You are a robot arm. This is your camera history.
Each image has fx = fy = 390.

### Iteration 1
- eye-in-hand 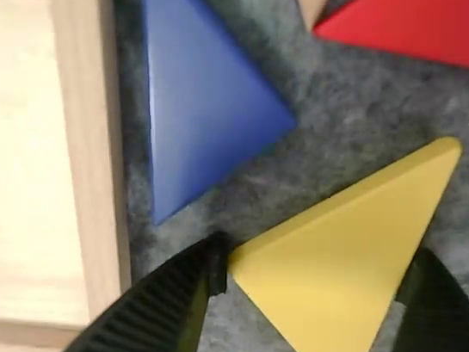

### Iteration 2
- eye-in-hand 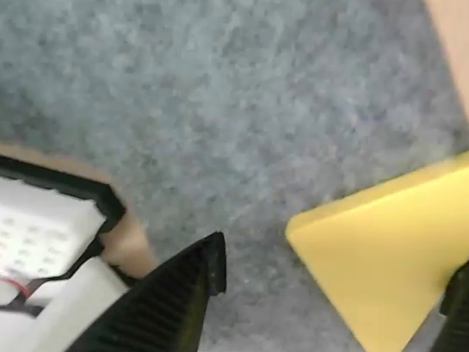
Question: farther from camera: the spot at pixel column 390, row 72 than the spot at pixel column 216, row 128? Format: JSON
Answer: {"result": false}

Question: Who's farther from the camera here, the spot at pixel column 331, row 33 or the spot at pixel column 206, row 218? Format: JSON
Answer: {"result": "spot at pixel column 206, row 218"}

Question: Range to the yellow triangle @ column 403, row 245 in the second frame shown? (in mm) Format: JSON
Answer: {"result_mm": 114}

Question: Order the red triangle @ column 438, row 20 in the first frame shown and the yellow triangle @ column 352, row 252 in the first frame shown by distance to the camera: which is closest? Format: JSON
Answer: {"result": "red triangle"}

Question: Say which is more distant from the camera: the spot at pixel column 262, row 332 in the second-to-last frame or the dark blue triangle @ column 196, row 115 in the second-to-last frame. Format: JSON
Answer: {"result": "spot at pixel column 262, row 332 in the second-to-last frame"}

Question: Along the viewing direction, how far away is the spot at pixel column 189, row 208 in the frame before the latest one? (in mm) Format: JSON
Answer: {"result_mm": 112}

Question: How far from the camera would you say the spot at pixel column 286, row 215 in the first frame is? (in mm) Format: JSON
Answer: {"result_mm": 111}

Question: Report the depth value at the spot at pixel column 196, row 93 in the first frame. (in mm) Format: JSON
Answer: {"result_mm": 90}

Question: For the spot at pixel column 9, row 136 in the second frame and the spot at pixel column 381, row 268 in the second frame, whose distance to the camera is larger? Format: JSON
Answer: {"result": "spot at pixel column 9, row 136 in the second frame"}

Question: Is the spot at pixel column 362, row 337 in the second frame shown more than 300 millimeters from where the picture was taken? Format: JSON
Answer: {"result": false}

